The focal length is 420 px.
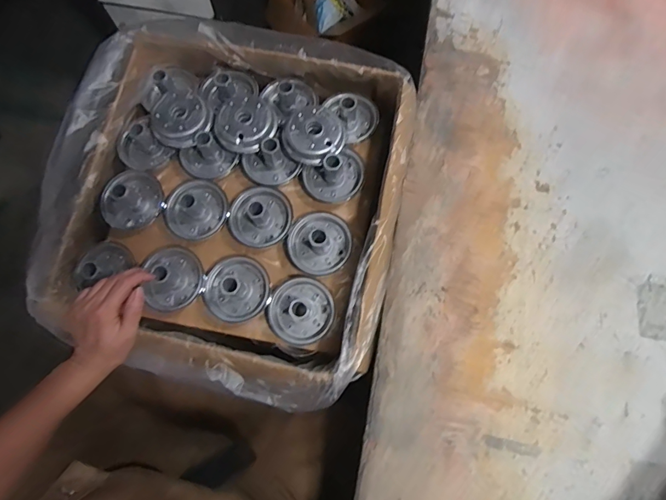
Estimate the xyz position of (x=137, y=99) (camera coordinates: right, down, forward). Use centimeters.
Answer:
(-30.4, -23.3, 64.7)

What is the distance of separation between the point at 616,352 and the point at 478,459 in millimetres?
221

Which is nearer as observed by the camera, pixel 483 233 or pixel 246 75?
pixel 483 233

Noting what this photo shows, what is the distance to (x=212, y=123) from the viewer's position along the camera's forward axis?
63.0cm

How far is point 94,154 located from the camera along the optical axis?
58.0 centimetres

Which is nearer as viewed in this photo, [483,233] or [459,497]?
[459,497]

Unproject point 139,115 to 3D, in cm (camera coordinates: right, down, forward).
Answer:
(-30.8, -21.4, 66.6)

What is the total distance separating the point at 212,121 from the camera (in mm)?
631

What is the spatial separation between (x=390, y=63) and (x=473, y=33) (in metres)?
0.188

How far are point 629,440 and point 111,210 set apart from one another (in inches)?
29.64

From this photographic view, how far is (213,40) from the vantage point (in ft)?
2.026

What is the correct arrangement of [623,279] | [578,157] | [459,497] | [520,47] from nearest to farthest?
[459,497], [623,279], [578,157], [520,47]

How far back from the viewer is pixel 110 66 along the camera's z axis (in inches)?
23.69

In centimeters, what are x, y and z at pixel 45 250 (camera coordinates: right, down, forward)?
(-38.9, 0.0, 56.3)

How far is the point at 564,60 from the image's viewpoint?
26.32 inches

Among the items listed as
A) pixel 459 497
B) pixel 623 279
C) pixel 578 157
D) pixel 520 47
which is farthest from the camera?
pixel 520 47

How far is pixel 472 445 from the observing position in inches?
19.30

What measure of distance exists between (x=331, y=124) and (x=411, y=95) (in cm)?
12.0

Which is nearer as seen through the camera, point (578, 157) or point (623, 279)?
point (623, 279)

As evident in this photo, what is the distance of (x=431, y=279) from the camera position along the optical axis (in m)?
0.553

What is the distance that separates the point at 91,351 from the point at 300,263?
0.283 m

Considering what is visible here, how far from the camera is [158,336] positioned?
53.0 cm

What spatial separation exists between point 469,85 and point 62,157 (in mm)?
612
